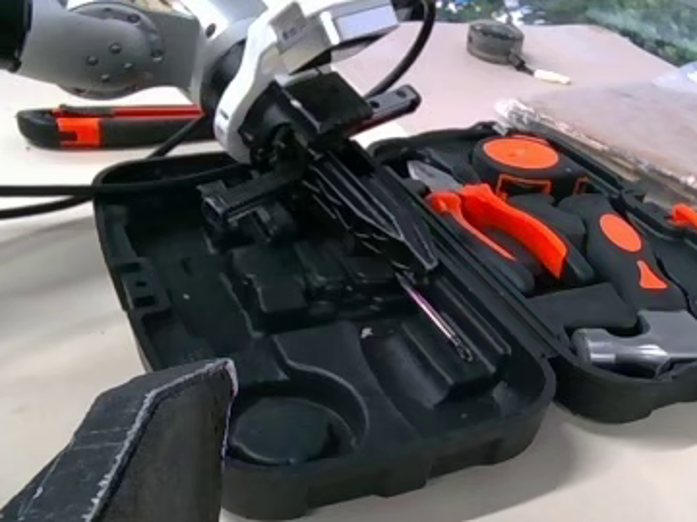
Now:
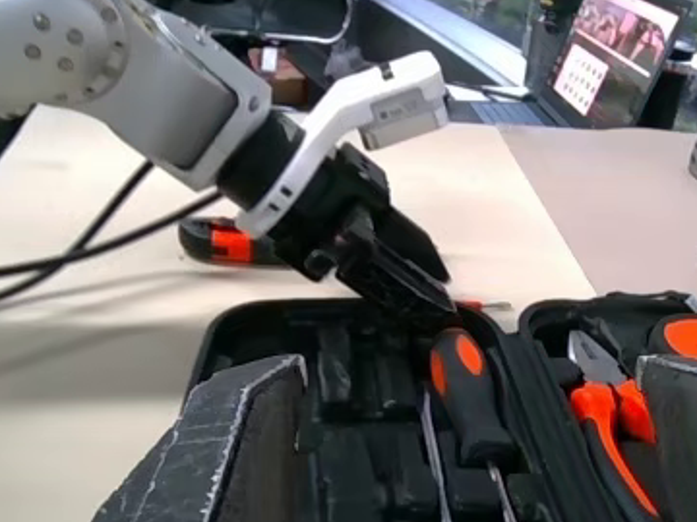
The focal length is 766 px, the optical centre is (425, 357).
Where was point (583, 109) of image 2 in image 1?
hidden
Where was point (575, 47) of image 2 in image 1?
out of view
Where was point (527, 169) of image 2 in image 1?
hidden
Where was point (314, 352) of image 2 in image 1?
[194, 199]
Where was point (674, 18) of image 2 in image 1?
out of view
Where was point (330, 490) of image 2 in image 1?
[253, 282]
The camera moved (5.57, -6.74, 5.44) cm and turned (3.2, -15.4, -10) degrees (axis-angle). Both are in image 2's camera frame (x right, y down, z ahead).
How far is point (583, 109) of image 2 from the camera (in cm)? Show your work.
In image 1: hidden, so can't triangulate
Depth ≈ 107.5 cm
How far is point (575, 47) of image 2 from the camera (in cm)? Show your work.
In image 1: out of view, so can't triangulate
Depth ≈ 109.5 cm
